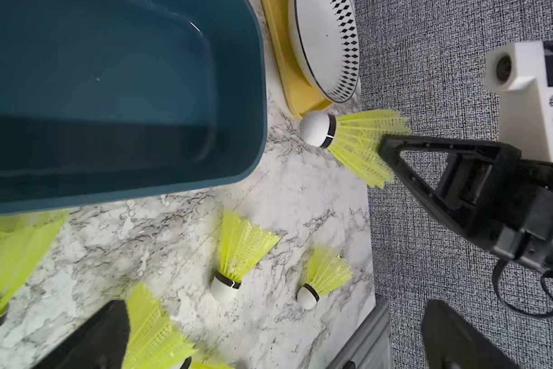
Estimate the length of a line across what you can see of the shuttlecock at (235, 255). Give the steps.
Actual size ~ 7.6 cm
Edges: (214, 297), (252, 224)
Size in the image = sqrt((252 - 214)**2 + (297 - 224)**2) = 82 px
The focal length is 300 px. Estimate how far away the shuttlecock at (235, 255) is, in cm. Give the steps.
Depth = focal length * actual size / size in the image = 300 * 7.6 / 82 = 27.8 cm
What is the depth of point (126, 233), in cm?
23.7
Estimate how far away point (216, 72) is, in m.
0.30
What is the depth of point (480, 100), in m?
0.58
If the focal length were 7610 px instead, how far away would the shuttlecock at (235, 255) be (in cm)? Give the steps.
Depth = focal length * actual size / size in the image = 7610 * 7.6 / 82 = 705.3 cm
